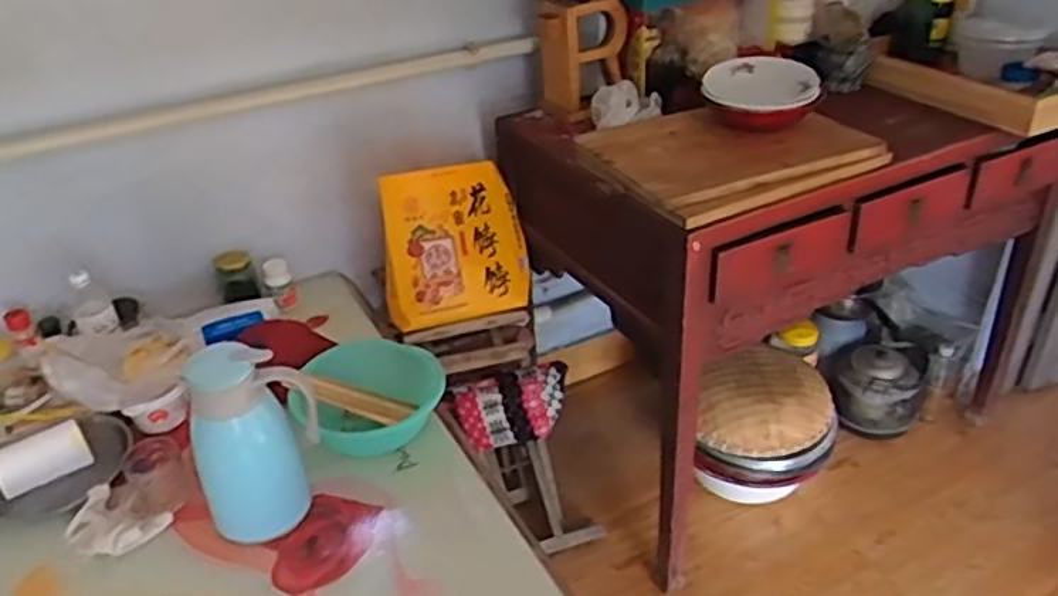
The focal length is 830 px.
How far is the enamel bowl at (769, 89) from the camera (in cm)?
157.2
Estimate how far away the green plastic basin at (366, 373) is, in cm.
140.5
